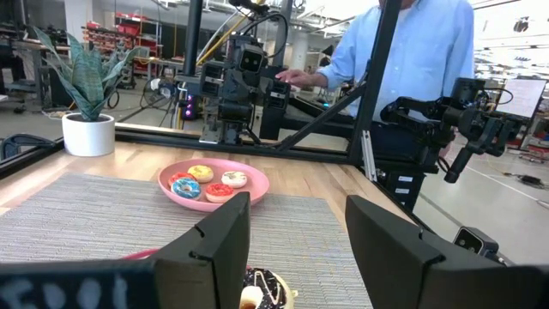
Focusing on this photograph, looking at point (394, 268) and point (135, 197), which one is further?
point (135, 197)

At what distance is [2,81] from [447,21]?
4.494 meters

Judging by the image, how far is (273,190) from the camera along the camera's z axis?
0.581 m

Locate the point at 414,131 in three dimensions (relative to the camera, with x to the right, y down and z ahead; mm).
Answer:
(408, -77, 819)

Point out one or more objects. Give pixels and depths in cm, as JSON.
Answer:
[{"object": "table", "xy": [317, 184], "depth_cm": 65.0}, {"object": "person", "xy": [412, 51], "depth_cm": 87.5}]

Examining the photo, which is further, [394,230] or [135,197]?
[135,197]

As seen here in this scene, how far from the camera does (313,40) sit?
3831mm

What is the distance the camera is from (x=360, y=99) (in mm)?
771

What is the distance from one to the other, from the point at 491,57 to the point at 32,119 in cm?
570.3

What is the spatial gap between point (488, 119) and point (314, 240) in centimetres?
47.6

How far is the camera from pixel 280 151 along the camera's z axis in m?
0.785

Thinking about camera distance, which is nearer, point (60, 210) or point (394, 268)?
point (394, 268)

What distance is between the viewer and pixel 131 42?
12.231ft

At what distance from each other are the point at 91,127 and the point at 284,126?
1.645 feet

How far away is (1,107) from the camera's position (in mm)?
3124

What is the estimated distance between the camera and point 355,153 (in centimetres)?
81.6

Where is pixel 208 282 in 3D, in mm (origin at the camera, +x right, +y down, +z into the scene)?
(-16, 28, 62)

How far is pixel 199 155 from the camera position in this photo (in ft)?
2.280
